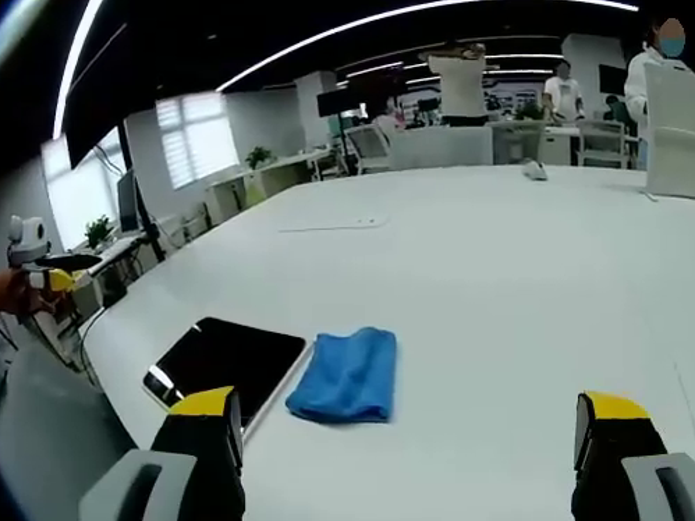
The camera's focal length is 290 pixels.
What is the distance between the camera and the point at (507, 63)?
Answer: 4285 mm
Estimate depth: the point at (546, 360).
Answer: 217 mm
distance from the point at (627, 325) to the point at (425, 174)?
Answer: 891 mm
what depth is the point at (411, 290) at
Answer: 382 mm
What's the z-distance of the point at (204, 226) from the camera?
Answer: 4894 mm
